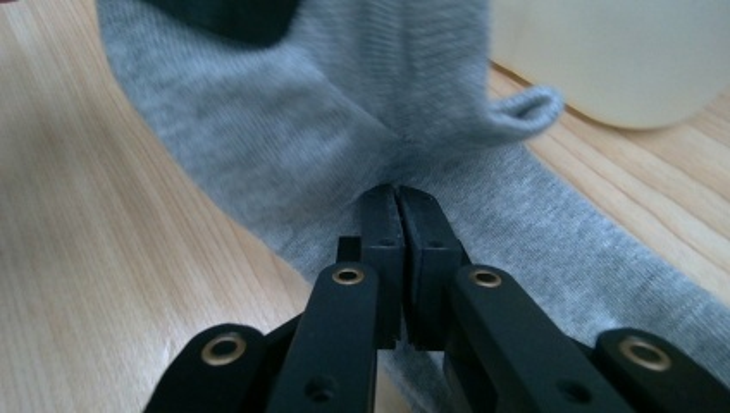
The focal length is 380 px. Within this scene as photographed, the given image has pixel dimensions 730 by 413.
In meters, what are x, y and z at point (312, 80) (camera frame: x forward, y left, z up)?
(0.072, 0.010, 0.024)

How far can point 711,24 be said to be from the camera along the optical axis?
85 mm

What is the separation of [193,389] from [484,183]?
83mm

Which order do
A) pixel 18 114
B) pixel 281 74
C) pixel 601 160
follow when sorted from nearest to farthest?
pixel 281 74, pixel 601 160, pixel 18 114

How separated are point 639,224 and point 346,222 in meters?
0.087

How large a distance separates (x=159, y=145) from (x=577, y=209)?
14.2cm

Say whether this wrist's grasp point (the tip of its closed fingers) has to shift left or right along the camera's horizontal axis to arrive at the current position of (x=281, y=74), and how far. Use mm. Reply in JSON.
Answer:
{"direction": "left", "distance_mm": 24}

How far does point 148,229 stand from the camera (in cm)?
12.3

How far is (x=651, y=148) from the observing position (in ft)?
0.400

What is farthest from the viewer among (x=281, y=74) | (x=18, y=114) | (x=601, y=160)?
(x=18, y=114)

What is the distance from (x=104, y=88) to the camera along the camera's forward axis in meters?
0.158

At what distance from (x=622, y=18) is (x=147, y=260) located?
0.502ft

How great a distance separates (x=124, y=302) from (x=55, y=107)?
0.099 m

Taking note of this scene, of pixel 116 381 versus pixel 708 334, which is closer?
pixel 708 334

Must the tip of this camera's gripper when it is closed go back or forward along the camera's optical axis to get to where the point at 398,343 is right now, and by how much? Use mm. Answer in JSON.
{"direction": "back", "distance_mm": 26}

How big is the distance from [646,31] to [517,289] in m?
0.080

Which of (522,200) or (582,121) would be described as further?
(582,121)

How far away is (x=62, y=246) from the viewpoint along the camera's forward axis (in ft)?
0.404

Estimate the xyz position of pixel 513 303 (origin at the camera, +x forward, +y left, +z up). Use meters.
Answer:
(0.061, -0.024, -0.016)

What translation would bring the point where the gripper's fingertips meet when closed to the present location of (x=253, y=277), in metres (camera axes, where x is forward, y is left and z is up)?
(0.000, 0.042, -0.015)

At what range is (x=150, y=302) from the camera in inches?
4.40

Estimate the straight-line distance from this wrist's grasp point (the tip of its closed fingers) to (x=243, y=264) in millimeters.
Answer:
47

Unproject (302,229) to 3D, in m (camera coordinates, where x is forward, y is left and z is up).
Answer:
(0.100, 0.017, -0.006)

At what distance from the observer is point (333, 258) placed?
98 millimetres

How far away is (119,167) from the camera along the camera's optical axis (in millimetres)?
137

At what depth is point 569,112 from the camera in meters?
0.131

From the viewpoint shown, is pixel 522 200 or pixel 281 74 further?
pixel 522 200
